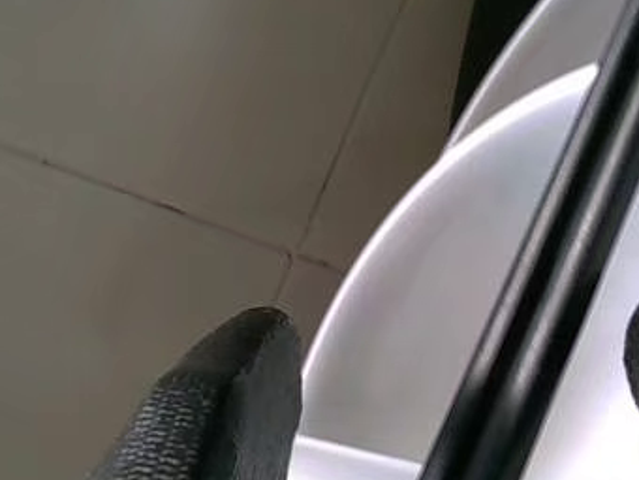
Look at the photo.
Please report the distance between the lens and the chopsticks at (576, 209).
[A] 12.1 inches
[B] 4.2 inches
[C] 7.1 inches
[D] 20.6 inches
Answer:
[B] 4.2 inches
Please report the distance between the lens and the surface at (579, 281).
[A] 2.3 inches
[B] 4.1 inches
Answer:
[B] 4.1 inches
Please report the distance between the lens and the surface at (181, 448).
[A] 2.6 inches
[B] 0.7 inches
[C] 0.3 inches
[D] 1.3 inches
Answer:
[A] 2.6 inches
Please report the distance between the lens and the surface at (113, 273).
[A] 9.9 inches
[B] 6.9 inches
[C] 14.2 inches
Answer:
[A] 9.9 inches
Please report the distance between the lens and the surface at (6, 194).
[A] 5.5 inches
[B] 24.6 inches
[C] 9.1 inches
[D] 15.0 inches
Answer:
[C] 9.1 inches
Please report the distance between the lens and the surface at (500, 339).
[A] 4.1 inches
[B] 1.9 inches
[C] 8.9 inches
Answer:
[A] 4.1 inches
